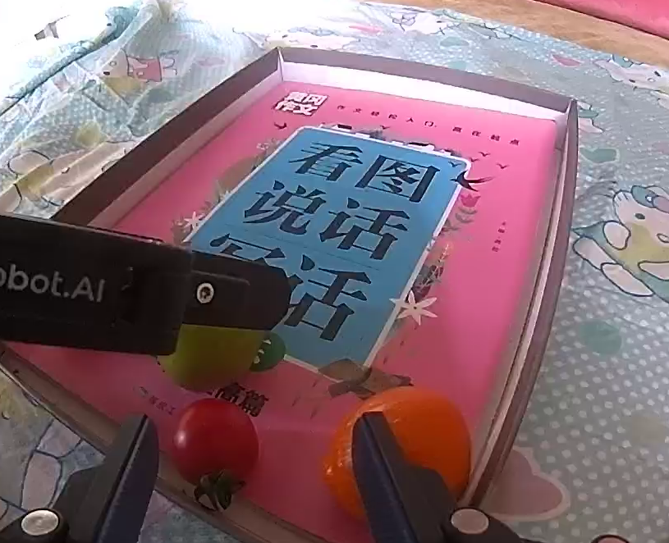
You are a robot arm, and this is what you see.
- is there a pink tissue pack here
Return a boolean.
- false
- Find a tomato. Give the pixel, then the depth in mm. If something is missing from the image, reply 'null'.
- [214, 441], 142mm
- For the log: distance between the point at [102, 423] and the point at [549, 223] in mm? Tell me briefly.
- roughly 222mm
